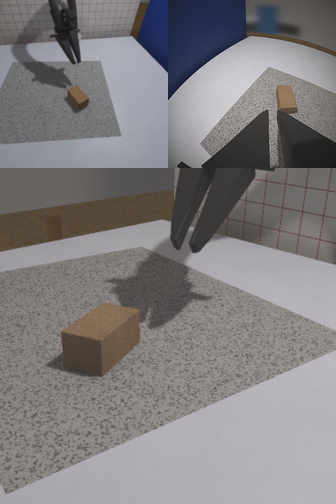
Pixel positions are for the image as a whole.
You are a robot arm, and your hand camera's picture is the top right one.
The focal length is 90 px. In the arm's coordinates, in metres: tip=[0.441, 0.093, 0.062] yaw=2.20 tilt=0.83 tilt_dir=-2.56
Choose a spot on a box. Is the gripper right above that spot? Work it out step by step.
Box: at (285, 99)
Going straight down, the gripper lands at: (268, 130)
Offset right in the image ≈ 0.045 m
Offset up in the image ≈ 0.074 m
Image right, in the arm's axes = (cos(yaw), sin(yaw)) = (cos(2.20), sin(2.20)) = (-0.589, 0.808)
Image up, in the arm's axes = (-sin(yaw), cos(yaw)) = (-0.808, -0.589)
Move = offset right × image right + offset up × image up = 0.045 × (-0.589, 0.808) + 0.074 × (-0.808, -0.589) = (-0.086, -0.007) m
New position = tip + move = (0.441, 0.093) + (-0.086, -0.007) = (0.355, 0.086) m
Distance to move = √((-0.086)² + (-0.007)²) = 0.086 m
Lined up (within 0.02 m)? 0.086 ≥ 0.02, so no
